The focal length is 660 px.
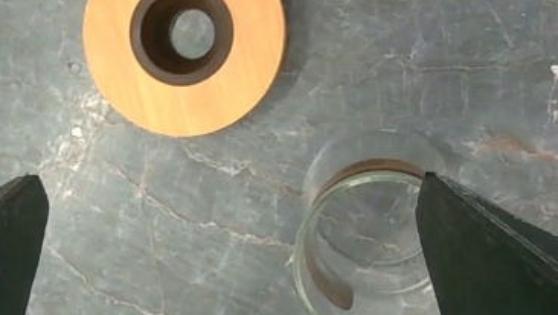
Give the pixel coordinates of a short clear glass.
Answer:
(362,256)

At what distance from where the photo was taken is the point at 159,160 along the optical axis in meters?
0.411

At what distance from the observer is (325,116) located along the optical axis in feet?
1.292

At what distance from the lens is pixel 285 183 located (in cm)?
40.3

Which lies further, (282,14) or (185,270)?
(185,270)

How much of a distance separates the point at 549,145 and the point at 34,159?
31.6 cm

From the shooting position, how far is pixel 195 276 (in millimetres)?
419

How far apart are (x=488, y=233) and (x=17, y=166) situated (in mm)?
375

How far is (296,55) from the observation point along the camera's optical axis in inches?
15.40

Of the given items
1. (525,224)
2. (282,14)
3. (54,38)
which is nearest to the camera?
(525,224)

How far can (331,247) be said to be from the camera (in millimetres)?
405

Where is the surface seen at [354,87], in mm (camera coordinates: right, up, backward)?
(44, 42, -389)

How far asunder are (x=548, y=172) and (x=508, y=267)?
0.990ft

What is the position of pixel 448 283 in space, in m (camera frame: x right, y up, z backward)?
(0.033, -0.025, -0.133)

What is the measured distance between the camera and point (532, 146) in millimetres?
381

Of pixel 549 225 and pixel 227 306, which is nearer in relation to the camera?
pixel 549 225

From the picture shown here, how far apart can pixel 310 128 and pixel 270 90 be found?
0.033 metres

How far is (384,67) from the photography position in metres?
0.386
